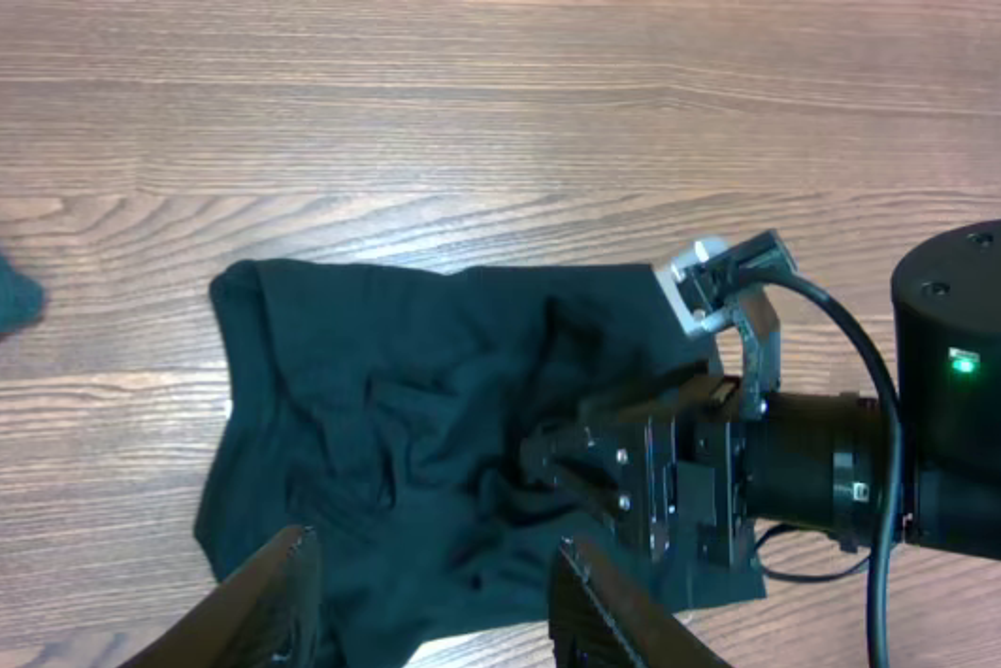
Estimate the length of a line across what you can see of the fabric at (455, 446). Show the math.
True size ≈ 25.2 cm
Opposite edges: (453, 632), (458, 274)
Apparent size = √((458 − 453)² + (632 − 274)²) = 358 px
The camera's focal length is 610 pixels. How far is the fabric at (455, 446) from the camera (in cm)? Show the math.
Distance from the camera = focal length × true size / apparent size = 610 × 25.2 / 358 = 42.9 cm
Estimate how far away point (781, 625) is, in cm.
47.4
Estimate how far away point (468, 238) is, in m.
0.476
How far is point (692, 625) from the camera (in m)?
0.459
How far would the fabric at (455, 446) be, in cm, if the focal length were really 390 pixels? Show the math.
Distance from the camera = focal length × true size / apparent size = 390 × 25.2 / 358 = 27.5 cm
